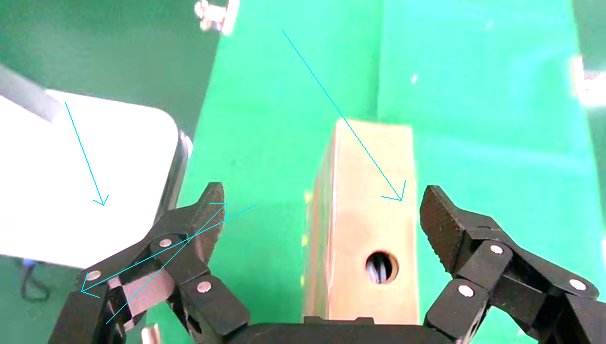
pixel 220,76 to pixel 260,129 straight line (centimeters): 12
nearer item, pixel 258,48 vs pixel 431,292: pixel 431,292
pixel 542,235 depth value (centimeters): 41
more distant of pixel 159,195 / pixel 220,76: pixel 159,195
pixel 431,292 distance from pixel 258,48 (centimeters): 44
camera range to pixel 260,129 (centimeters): 46
